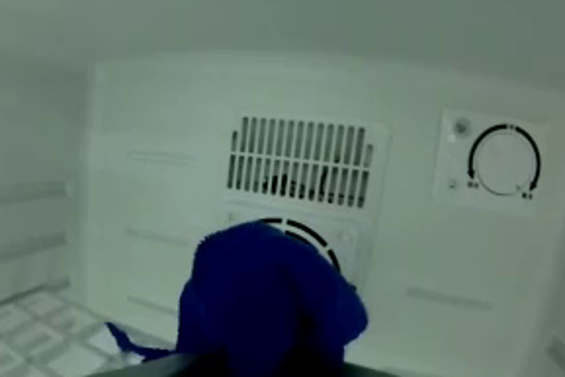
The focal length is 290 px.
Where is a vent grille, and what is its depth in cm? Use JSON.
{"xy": [288, 159], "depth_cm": 17.5}
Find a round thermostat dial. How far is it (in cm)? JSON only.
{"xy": [507, 159], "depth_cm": 13.7}
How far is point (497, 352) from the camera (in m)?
0.153
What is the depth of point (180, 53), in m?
0.179
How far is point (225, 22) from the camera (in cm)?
13.4
